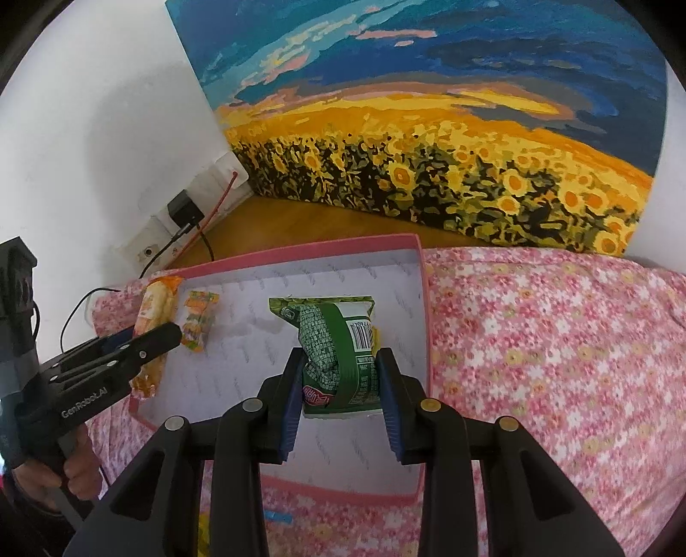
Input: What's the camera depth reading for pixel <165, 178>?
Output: Approx. 30.9 cm.
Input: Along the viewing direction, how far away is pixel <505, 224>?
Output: Approx. 19.5 cm.
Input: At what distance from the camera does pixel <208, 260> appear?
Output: Approx. 34.7 cm.
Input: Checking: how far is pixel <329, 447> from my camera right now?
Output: Approx. 15.3 cm.
